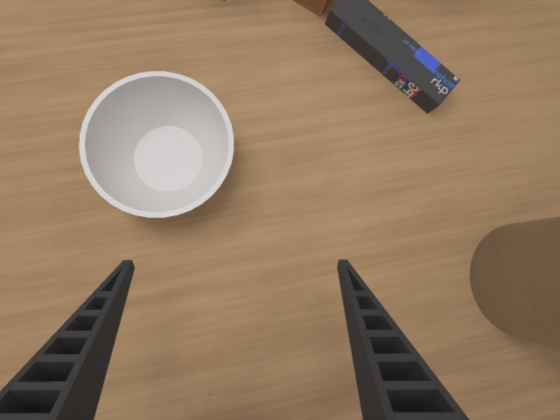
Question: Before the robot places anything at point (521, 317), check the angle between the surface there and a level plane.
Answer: ~88 deg

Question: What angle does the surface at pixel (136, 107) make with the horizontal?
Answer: ~61 deg

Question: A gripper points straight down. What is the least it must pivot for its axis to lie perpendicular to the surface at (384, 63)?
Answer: ~89 deg

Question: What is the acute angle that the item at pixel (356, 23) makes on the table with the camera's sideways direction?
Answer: ~41 deg

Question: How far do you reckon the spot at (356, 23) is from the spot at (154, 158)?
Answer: ~7 inches

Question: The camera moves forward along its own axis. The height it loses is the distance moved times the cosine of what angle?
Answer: ~11 deg

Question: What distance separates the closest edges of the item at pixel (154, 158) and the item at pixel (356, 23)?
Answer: ~4 inches

